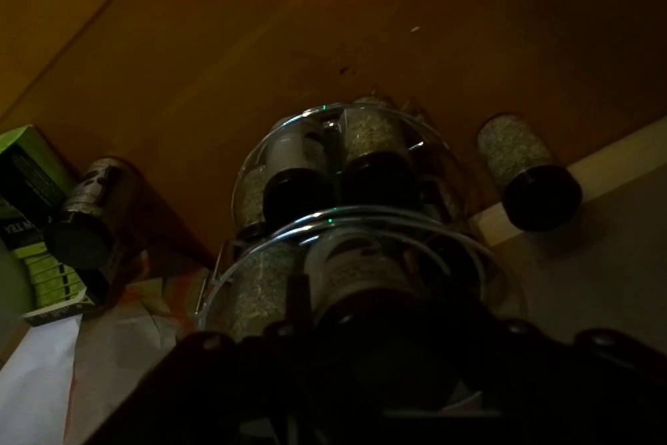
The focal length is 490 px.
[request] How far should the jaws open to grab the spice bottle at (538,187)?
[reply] 3.9 cm
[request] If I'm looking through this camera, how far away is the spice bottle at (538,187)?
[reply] 29.9 cm
